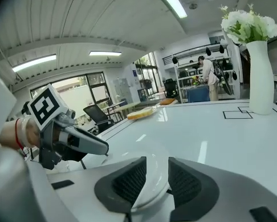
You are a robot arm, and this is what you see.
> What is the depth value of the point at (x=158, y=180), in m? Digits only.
0.11
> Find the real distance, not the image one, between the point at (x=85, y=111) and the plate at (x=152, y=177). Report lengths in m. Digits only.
1.73
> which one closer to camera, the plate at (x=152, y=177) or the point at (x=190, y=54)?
plate at (x=152, y=177)
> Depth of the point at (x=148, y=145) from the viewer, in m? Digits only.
0.22
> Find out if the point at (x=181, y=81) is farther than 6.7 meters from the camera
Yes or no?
no
